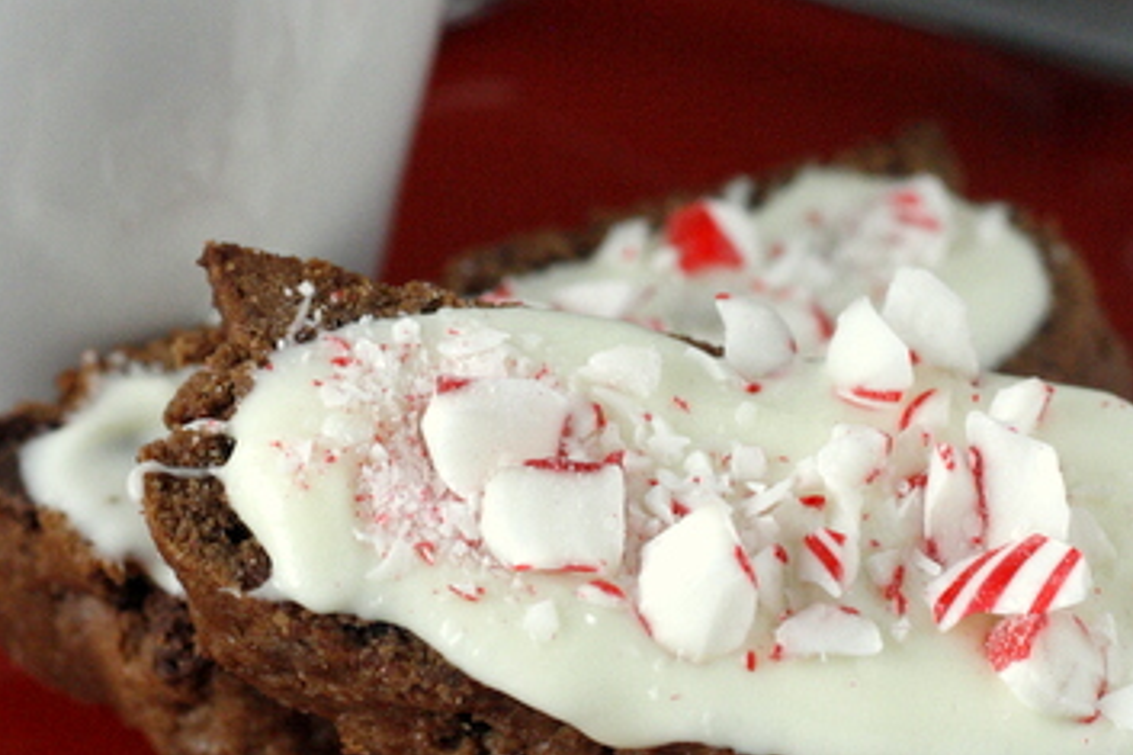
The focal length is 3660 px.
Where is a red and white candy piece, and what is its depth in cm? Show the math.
Position in the image: (698, 586)
Opposite edges: (698, 509), (698, 660)
Span in pixels = 660 − 509 = 151 px
True span ≈ 1.1 cm
Distance from the camera = focal length × true span ÷ span in pixels = 3660 × 1.1 ÷ 151 = 26.7 cm
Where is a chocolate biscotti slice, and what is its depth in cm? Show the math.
Position in the image: (823, 258)
Opposite edges: (444, 265), (1092, 277)
Span in pixels = √((1092 − 444)² + (277 − 265)²) = 648 px
True span ≈ 6.1 cm
Distance from the camera = focal length × true span ÷ span in pixels = 3660 × 6.1 ÷ 648 = 34.5 cm
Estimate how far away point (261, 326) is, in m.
0.295
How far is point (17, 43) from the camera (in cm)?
29.7
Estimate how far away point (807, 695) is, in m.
0.280
